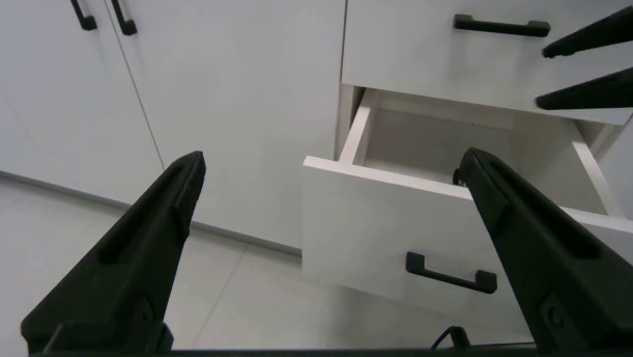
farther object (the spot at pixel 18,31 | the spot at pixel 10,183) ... the spot at pixel 10,183
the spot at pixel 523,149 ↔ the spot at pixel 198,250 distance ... 0.772 m
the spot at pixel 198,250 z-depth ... 0.874 m
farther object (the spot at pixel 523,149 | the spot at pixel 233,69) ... the spot at pixel 523,149
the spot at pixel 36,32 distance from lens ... 0.596 m
